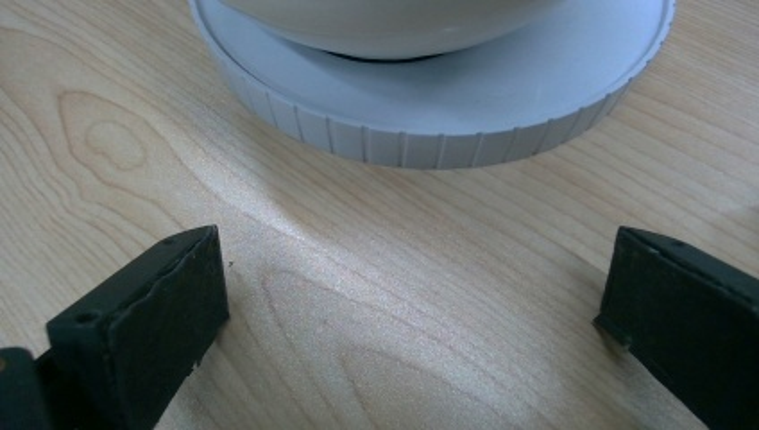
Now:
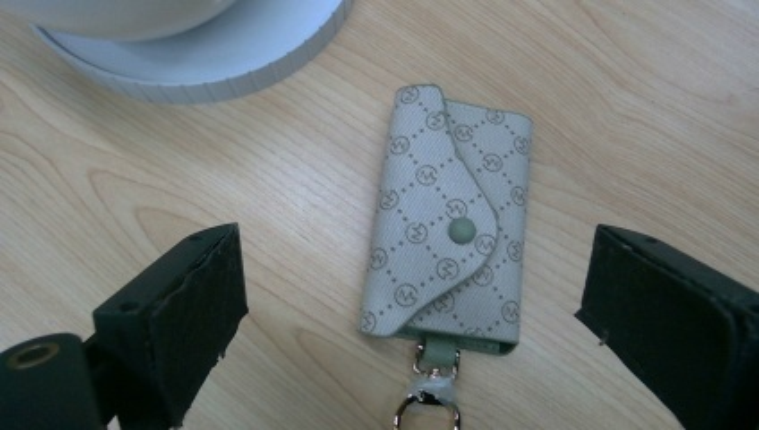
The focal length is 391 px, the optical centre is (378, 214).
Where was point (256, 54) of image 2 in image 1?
[548, 95]
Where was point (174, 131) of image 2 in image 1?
[402, 210]
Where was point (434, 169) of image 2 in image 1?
out of view
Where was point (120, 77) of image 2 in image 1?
[338, 119]
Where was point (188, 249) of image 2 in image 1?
on the gripper
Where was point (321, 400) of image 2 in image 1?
out of view
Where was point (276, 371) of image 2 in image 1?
out of view
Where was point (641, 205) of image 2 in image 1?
out of view
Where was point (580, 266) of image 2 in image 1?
out of view
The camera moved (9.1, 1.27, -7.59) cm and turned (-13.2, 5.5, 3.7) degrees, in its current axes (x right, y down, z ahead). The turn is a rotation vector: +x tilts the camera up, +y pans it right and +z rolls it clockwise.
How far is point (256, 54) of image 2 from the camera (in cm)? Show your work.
Match in image 1: (548, 95)
Lens distortion: small
Corrected for the turn = (548, 95) rotated by (13.2, -5.5, -3.7) degrees = (509, -17)
Disparity in x = 509 - 256 = 253 px
Pixels from centre = 509 - 378 = 131 px
Depth = (focal length * move right - pixels from centre * move ahead) / disparity = (391 * 9.1 - 131 * (-7.59)) / 253 = (3558.1 - (-994.29)) / 253 = 4552.39 / 253 = 18.0 cm
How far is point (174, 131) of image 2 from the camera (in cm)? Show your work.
Match in image 1: (402, 210)
Lens distortion: small
Corrected for the turn = (402, 210) rotated by (13.2, -5.5, -3.7) degrees = (361, 118)
Disparity in x = 361 - 174 = 187 px
Pixels from centre = 361 - 378 = -17 px
Depth = (focal length * move right - pixels from centre * move ahead) / disparity = (391 * 9.1 - (-17) * (-7.59)) / 187 = (3558.1 - 129.03) / 187 = 3429.07 / 187 = 18.3 cm
